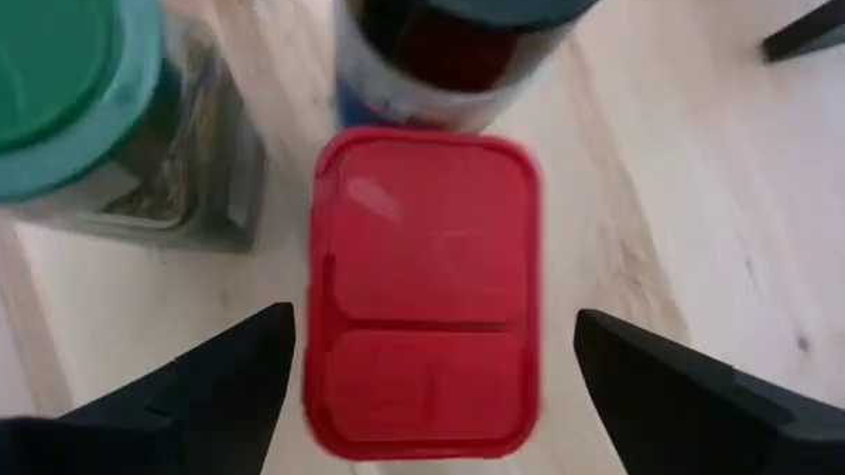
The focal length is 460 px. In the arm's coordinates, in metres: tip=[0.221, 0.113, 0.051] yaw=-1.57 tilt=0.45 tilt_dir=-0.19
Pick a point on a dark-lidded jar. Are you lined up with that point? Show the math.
Dark-lidded jar: at (102, 139)
Going straight down, the gripper lands at: (438, 324)
Error right in the picture ≈ -0.053 m
Error up in the picture ≈ 0.029 m
Picture right, in the arm's axes = (cos(yaw), sin(yaw)) = (cos(-1.57), sin(-1.57)) = (0.001, -1.000)
Picture up, in the arm's axes = (-sin(yaw), cos(yaw)) = (1.000, 0.001)
Move = error right * picture right + error up * picture up = -0.053 * (0.001, -1.000) + 0.029 * (1.000, 0.001) = (0.029, 0.053) m
New position = tip + move = (0.221, 0.113) + (0.029, 0.053) = (0.250, 0.166) m
Length of the move = sqrt(0.029^2 + 0.053^2) = 0.060 m
Lined up (within 0.02 m)? 0.060 >= 0.02, so no
